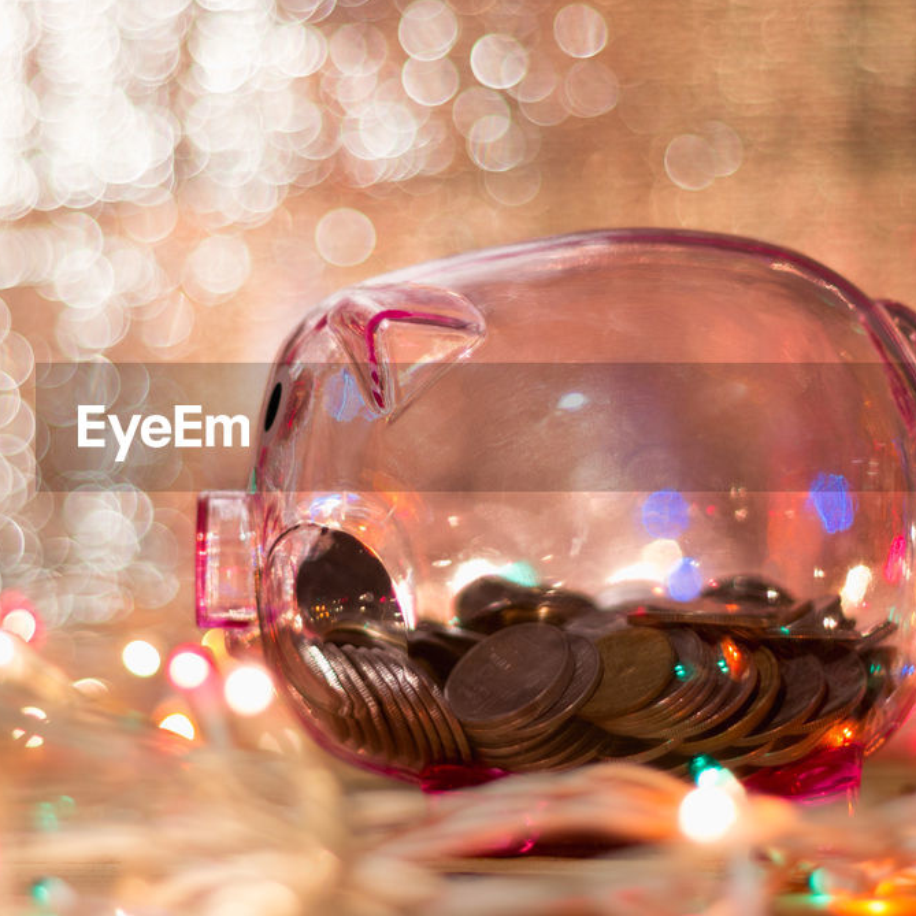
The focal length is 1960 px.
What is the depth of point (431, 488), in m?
0.316
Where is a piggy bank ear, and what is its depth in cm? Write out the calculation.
Location: (403, 340)
Endpoints: (347, 353), (481, 316)
Apparent size = sqrt((481 - 347)^2 + (353 - 316)^2) = 139 px
True size: about 2.3 cm
Distance from the camera = focal length * true size / apparent size = 1960 * 2.3 / 139 = 32.4 cm
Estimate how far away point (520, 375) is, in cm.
31.8
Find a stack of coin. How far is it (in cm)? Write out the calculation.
Location: (585, 677)
Endpoints: (285, 677), (890, 677)
Apparent size = 890 - 285 = 605 px
True size: about 9.6 cm
Distance from the camera = focal length * true size / apparent size = 1960 * 9.6 / 605 = 31.1 cm
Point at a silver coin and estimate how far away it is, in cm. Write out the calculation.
Location: (510, 679)
Endpoints: (456, 715), (566, 641)
Apparent size = sqrt((566 - 456)^2 + (715 - 641)^2) = 133 px
True size: about 2.1 cm
Distance from the camera = focal length * true size / apparent size = 1960 * 2.1 / 133 = 30.9 cm
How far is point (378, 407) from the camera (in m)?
0.321
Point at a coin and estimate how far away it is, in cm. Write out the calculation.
Location: (709, 616)
Endpoints: (629, 615), (779, 618)
Apparent size = sqrt((779 - 629)^2 + (618 - 615)^2) = 150 px
True size: about 2.4 cm
Distance from the camera = focal length * true size / apparent size = 1960 * 2.4 / 150 = 31.4 cm
